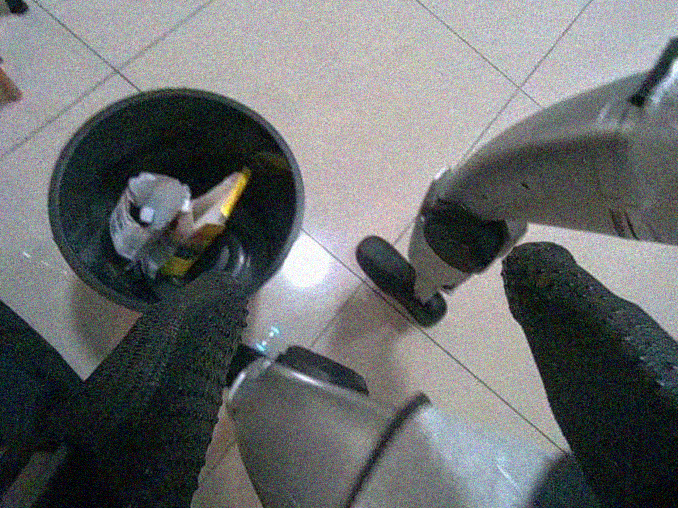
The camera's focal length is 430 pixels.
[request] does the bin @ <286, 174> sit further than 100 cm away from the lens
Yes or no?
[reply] No.
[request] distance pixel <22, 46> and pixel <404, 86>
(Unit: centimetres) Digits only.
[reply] 63.9
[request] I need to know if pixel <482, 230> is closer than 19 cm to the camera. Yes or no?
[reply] No.
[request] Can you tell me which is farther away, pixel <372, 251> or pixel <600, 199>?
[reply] pixel <372, 251>
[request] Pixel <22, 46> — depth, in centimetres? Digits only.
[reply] 69.6
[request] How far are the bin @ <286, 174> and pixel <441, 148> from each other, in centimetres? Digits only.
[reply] 38.9
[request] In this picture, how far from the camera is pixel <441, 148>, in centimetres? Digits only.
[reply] 79.8
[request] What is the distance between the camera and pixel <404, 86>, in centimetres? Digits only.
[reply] 80.6
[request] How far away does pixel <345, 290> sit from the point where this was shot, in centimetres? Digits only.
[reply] 71.8
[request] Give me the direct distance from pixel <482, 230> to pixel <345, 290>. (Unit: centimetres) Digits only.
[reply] 35.6
